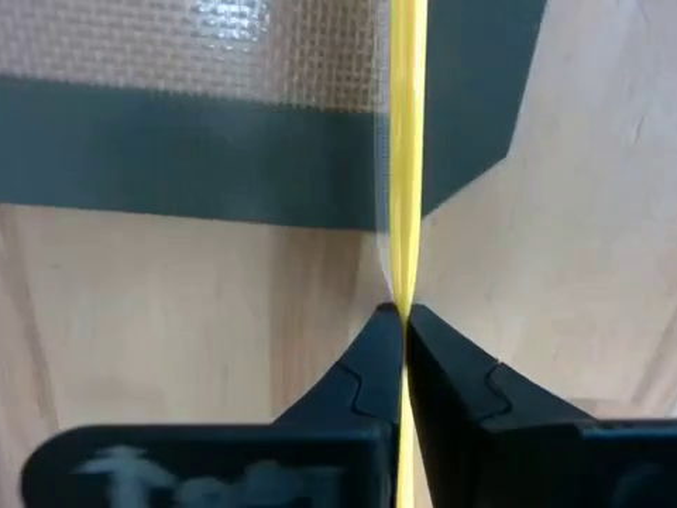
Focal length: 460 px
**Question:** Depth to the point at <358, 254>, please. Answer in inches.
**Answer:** 4.1 inches

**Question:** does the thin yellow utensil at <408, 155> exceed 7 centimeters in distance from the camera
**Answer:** yep

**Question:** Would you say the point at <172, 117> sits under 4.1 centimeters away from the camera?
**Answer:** nope

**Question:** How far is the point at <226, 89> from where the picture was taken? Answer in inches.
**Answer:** 3.5 inches

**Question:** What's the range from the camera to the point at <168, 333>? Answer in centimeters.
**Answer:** 11.1 centimeters

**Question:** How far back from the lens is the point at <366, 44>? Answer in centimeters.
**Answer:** 8.5 centimeters

